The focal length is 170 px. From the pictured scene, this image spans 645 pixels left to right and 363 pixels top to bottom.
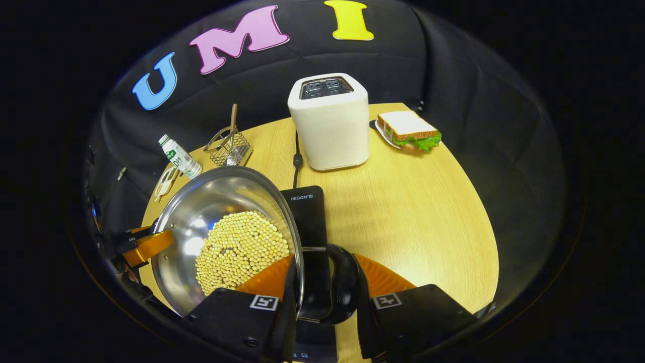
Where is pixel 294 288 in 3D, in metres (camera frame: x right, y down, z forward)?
(-0.018, 0.073, 0.081)

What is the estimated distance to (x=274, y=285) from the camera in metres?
0.081

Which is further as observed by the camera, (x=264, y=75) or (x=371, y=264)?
(x=264, y=75)

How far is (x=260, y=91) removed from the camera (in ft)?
1.686

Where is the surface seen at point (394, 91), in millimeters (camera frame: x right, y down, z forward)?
(326, -495, 585)

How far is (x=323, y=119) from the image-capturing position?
0.220m

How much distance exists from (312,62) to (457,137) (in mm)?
759

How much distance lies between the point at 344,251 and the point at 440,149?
1.184ft

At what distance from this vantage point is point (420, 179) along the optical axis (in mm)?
277

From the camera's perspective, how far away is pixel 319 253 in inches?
7.23

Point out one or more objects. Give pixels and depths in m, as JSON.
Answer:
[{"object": "white toaster", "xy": [330, 121], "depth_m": 0.223}, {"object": "black induction cooktop", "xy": [308, 214], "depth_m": 0.227}, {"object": "plate", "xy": [385, 136], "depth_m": 0.347}, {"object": "round wooden table", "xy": [428, 212], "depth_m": 0.234}, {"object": "steel pot", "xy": [201, 201], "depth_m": 0.197}]

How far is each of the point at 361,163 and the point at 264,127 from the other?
398 millimetres

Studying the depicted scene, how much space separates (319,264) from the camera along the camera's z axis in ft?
0.584

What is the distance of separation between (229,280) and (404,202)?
0.301 meters

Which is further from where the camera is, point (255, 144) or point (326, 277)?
point (255, 144)

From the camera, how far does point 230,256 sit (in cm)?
17.4

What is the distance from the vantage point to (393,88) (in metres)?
0.573

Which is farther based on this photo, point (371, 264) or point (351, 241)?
point (351, 241)
